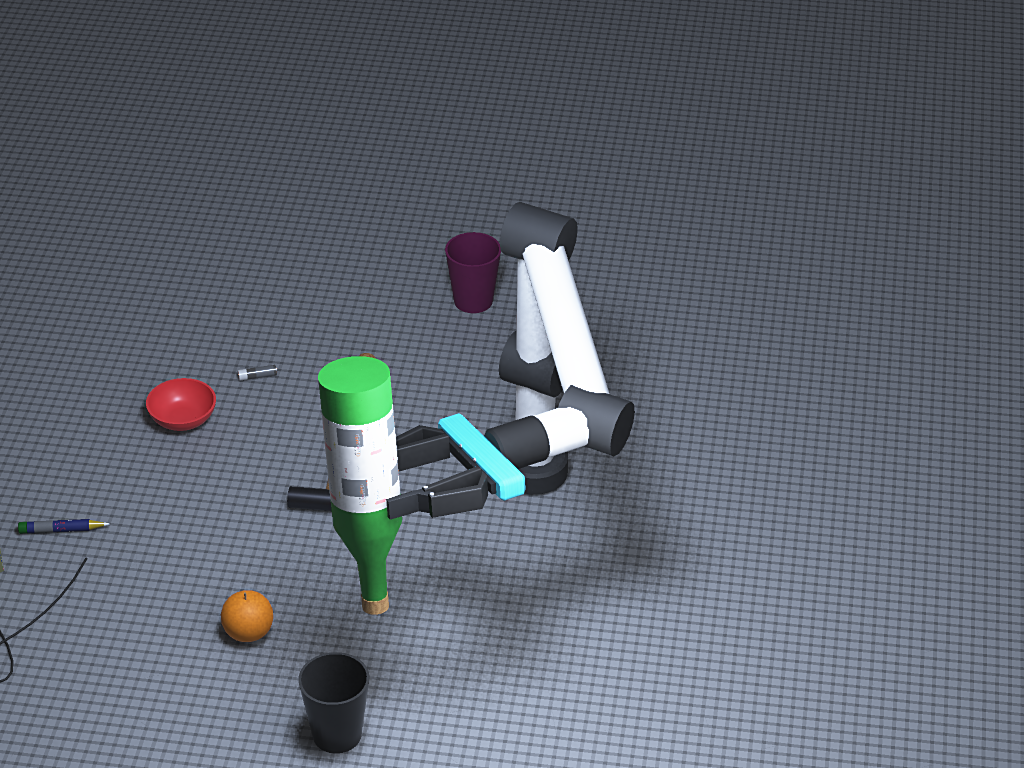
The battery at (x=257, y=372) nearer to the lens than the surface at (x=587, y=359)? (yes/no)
no

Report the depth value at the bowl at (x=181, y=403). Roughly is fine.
3.4 metres

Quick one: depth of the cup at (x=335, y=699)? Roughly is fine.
2.9 metres

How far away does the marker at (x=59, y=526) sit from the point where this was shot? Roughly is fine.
3.2 metres

